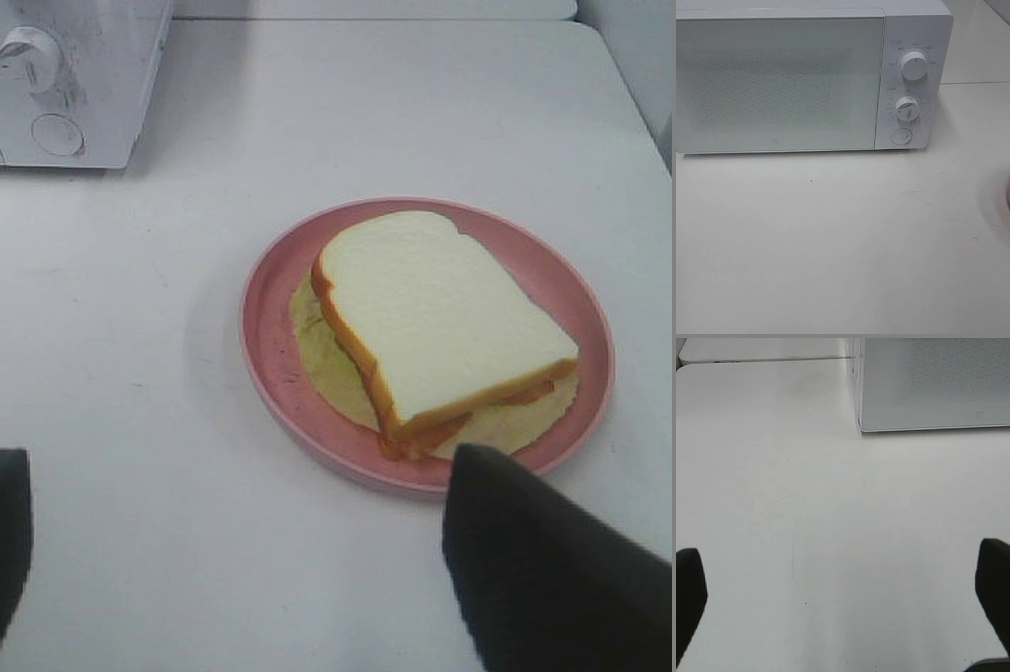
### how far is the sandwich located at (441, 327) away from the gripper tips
Distance from the claw tips to the sandwich located at (441, 327) is estimated at 11.1in.

